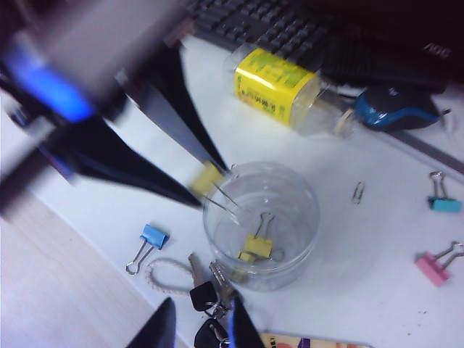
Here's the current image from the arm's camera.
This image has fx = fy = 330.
1. In which direction and by how much should the end effector translate sideways to align with the yellow label at (279,91)? Give it in meters.
Right 0.05 m
2. Would a 0.1 m advance of the TCP along its approach vector fall short of the yellow label at (279,91)? Yes or no?
Yes
